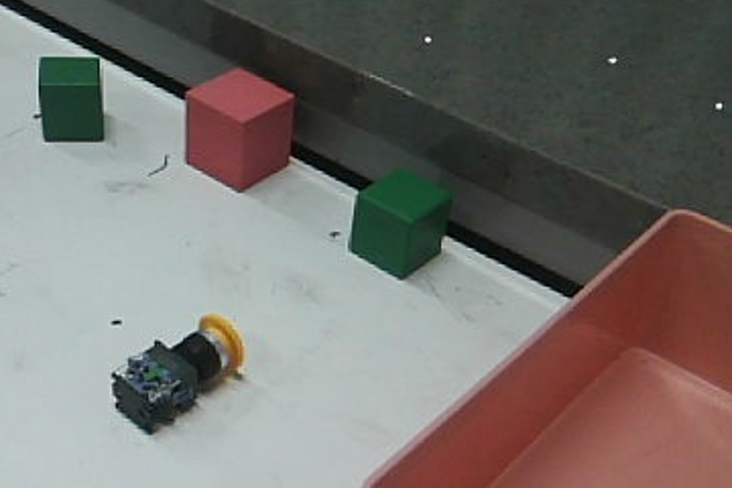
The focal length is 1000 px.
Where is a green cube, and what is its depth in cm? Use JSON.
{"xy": [397, 222], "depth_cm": 67.1}
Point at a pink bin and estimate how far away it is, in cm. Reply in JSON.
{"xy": [682, 440], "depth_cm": 59.0}
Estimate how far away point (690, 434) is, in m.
0.593
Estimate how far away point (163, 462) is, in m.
0.566
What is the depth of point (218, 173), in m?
0.770
